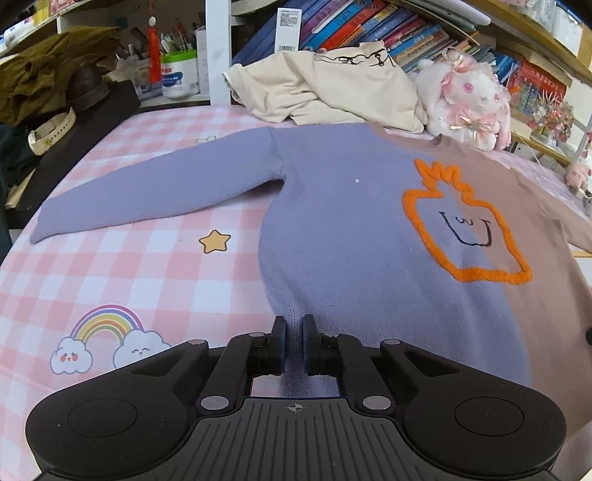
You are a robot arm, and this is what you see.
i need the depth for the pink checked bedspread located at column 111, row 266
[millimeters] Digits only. 192
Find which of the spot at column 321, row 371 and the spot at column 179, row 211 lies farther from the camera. spot at column 179, row 211
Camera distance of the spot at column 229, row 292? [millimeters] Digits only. 188
